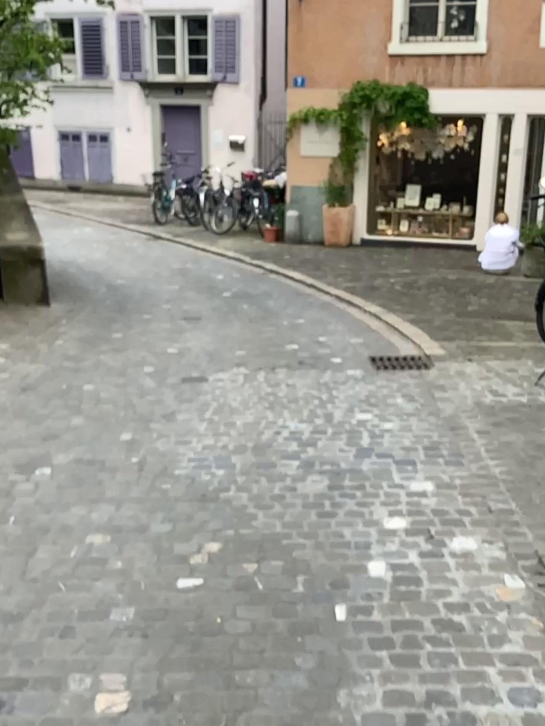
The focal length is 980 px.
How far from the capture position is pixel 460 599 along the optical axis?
3186 mm

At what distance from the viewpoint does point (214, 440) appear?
4.83m

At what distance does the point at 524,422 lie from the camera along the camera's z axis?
502cm

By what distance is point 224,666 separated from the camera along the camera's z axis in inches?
110

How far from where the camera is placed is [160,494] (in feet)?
13.6

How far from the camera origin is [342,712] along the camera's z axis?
8.44ft

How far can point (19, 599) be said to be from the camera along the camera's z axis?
10.6ft

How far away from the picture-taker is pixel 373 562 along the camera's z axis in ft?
11.4

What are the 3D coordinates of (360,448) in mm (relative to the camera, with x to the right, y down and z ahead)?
(422, 417, 4691)

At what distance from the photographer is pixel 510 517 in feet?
12.7

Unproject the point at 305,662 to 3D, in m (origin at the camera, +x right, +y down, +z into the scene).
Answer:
(0.10, 0.87, 2.82)
